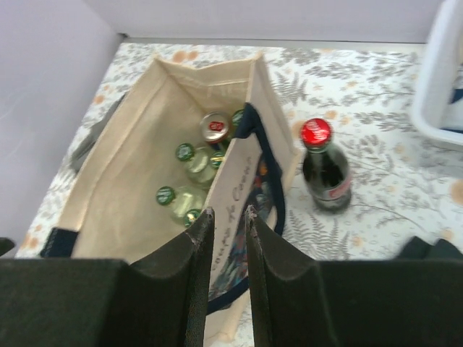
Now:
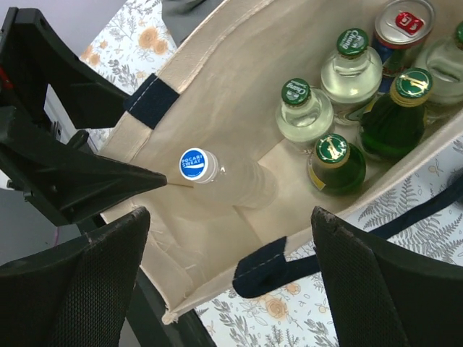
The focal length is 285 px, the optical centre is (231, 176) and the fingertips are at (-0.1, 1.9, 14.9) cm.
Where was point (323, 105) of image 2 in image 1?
[194, 194]
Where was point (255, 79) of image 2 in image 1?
[138, 199]
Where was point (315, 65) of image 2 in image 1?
[182, 171]
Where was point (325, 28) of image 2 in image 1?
[168, 150]
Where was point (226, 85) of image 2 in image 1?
[116, 212]
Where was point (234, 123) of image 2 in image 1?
[140, 234]
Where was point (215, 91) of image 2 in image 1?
[108, 219]
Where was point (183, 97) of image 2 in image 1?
[83, 233]
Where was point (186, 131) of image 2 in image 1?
[100, 254]
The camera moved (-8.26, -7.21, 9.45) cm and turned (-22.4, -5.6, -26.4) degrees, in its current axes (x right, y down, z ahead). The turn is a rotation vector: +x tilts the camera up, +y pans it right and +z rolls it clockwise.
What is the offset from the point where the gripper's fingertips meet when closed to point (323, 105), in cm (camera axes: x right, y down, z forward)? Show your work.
In image 1: (194, 194)
Lens distortion: small
Without the rotation = (194, 194) rotated by (22.4, 5.6, 26.4) degrees = (242, 70)
Parallax in x = 242 - 323 = -81 px
Pixels from centre = 242 - 231 = 11 px
Depth = (focal length · move right - pixels from centre · move ahead) / parallax = (285 · (-8.26) - 11 · 9.45) / (-81) = (-2354.1 - 103.95) / (-81) = -2458.05 / (-81) = 30.3 cm
Right of the camera = (x - centre x) · depth / focal length = (323 - 231) · 30.3 / 285 = 9.8 cm
Down from the camera = (y - centre y) · depth / focal length = (105 - 176) · 30.3 / 285 = -7.5 cm
Offset = (right, down, depth) - fingertips = (9.8, -7.5, 30.3) - (-0.1, 1.9, 14.9) = (9.9, -9.4, 15.4) cm
Between the fingers? no
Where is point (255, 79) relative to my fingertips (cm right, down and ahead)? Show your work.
In image 1: (138, 199)
Lens distortion: small
Without the rotation = (138, 199) rotated by (22.4, 5.6, 26.4) degrees = (188, 49)
Parallax in x = 188 - 255 = -67 px
Pixels from centre = 188 - 231 = -43 px
Depth = (focal length · move right - pixels from centre · move ahead) / parallax = (285 · (-8.26) - (-43) · 9.45) / (-67) = (-2354.1 - (-406.35)) / (-67) = -1947.75 / (-67) = 29.1 cm
Right of the camera = (x - centre x) · depth / focal length = (255 - 231) · 29.1 / 285 = 2.5 cm
Down from the camera = (y - centre y) · depth / focal length = (79 - 176) · 29.1 / 285 = -9.9 cm
Offset = (right, down, depth) - fingertips = (2.5, -9.9, 29.1) - (-0.1, 1.9, 14.9) = (2.6, -11.8, 14.2) cm
Between the fingers? no
